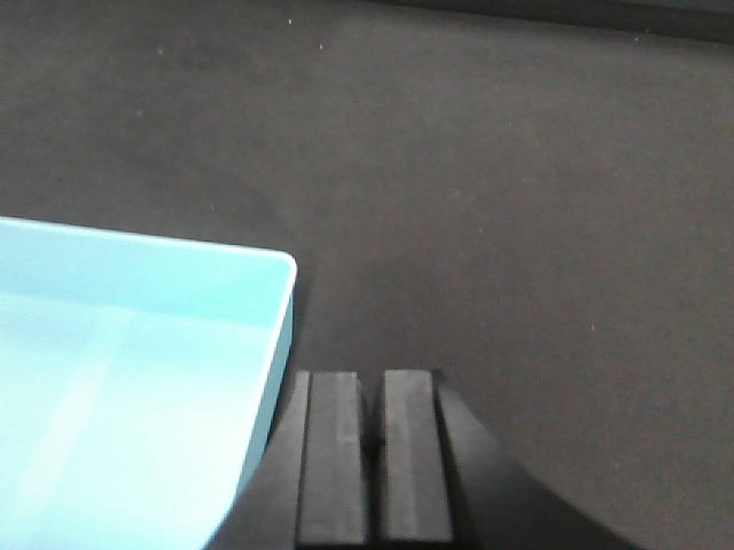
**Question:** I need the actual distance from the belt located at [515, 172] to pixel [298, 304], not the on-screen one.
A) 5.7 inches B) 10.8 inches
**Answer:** B

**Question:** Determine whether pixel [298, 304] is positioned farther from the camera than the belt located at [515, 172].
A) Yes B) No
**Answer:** B

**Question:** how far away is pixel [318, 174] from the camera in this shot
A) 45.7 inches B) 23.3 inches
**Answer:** B

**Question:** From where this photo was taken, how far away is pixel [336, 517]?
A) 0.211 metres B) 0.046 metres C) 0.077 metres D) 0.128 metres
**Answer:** C

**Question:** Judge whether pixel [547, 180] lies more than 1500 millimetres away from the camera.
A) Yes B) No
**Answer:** B

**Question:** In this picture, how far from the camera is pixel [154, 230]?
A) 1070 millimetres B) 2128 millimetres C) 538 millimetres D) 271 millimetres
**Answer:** C

